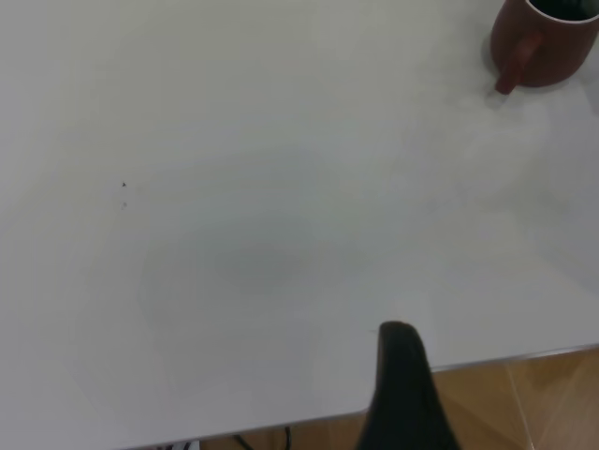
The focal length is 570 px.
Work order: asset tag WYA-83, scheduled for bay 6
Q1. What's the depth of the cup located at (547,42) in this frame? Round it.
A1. 0.52 m.

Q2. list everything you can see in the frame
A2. A dark red mug, a white tabletop, part of a brown wood floor, some dark cable-like bits below the table edge, and a dark gripper finger.

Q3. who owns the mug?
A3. I can't tell from the photo who owns it.

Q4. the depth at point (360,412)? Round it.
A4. 0.09 m.

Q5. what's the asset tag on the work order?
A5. The asset tag is WYA-83.

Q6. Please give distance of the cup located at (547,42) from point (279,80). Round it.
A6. 0.25 m.

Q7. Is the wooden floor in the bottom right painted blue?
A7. No, it's brown.

